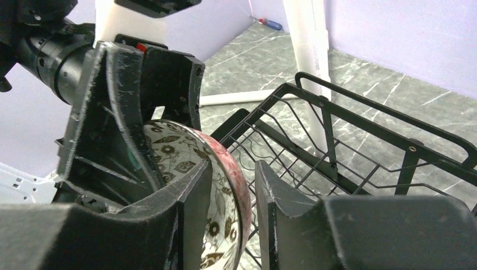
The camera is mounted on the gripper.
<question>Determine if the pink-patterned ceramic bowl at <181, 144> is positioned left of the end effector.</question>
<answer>Yes</answer>
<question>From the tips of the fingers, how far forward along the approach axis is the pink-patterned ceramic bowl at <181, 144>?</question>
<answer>Roughly 0.028 m</answer>
